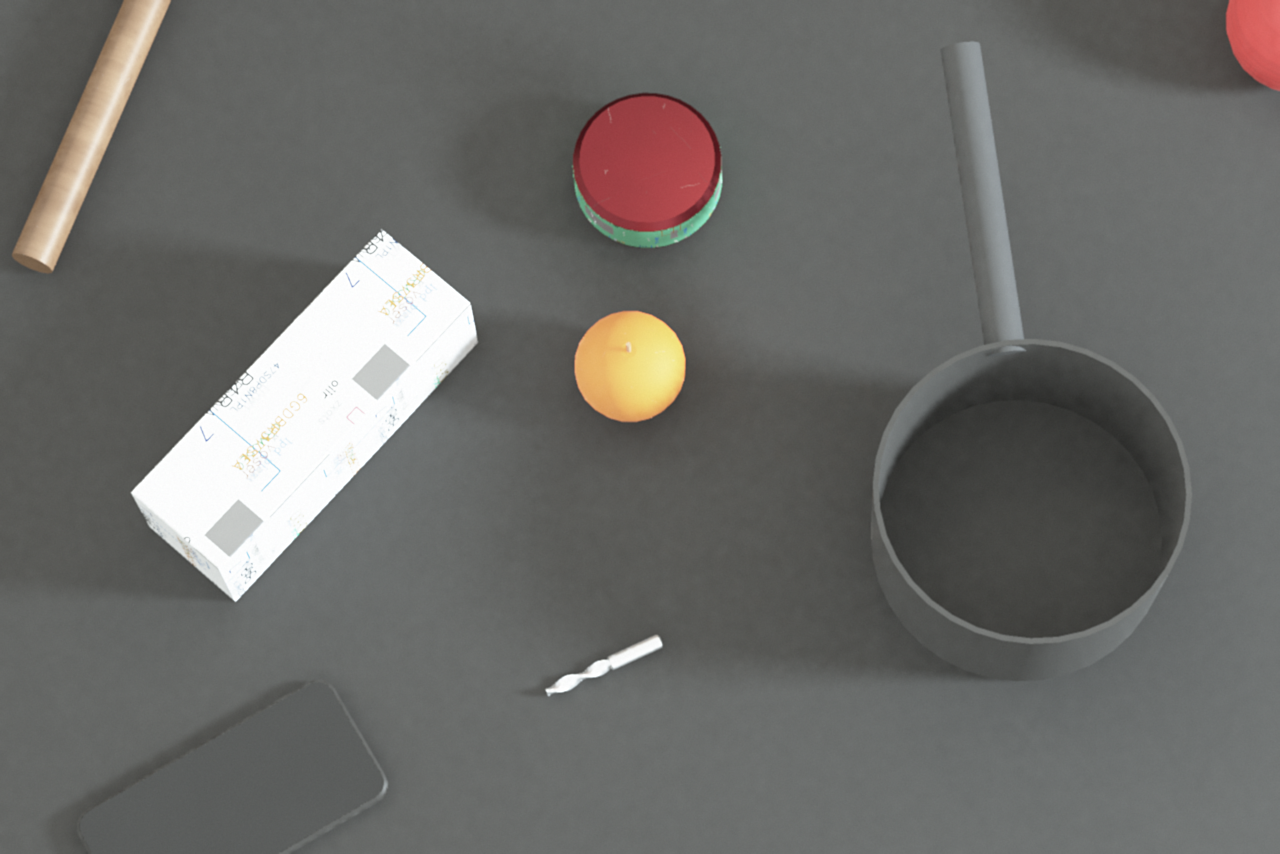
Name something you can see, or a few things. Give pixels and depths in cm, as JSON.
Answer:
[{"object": "box", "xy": [307, 415], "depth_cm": 200.7}, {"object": "pot", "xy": [1021, 469], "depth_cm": 205.7}]

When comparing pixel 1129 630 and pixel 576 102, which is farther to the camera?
pixel 576 102

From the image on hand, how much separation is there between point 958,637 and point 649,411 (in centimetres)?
21.9

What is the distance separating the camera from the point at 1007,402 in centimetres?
206.9

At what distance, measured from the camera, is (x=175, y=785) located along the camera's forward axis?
2.009m

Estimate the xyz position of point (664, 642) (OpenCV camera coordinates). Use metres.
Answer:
(0.014, 0.120, 2.036)

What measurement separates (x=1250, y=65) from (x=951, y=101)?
0.648 ft

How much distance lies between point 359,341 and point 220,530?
5.12 inches

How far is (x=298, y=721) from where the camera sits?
2.018 metres

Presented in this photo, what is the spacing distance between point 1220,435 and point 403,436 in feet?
1.512

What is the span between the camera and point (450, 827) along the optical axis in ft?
6.584

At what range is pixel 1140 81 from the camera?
2.130 meters

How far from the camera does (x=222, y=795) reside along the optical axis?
6.583 ft

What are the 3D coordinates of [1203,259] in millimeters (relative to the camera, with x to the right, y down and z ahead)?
(322, -96, 2096)

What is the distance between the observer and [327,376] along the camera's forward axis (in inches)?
79.27

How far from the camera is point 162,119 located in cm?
213.6
